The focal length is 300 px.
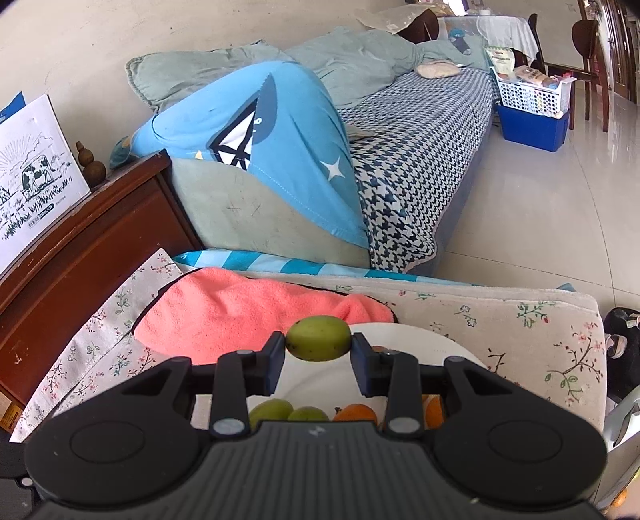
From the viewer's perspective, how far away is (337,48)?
3.145ft

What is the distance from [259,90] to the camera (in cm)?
24.8

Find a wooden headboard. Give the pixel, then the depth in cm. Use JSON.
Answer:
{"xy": [80, 240], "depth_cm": 33.3}

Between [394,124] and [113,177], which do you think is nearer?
[113,177]

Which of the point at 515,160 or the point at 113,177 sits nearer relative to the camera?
the point at 113,177

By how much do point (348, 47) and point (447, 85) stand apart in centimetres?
43.6

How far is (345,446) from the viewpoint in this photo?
0.051 m

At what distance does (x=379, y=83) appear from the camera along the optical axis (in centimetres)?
100.6

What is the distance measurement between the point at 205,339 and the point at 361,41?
141.9 centimetres

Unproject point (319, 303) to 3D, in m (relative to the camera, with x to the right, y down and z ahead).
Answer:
(0.003, 0.032, 0.276)

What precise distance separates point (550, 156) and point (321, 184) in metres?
1.406

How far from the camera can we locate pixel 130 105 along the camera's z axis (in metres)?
0.620

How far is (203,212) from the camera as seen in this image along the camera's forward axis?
0.454 meters

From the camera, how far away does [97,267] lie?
0.361m

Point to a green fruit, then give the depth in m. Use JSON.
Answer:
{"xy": [318, 338], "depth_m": 0.133}

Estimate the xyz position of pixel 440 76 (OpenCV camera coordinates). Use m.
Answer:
(0.554, -0.861, 1.039)

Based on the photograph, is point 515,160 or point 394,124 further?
point 515,160

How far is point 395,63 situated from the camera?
115.6 cm

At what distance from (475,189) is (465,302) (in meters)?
0.904
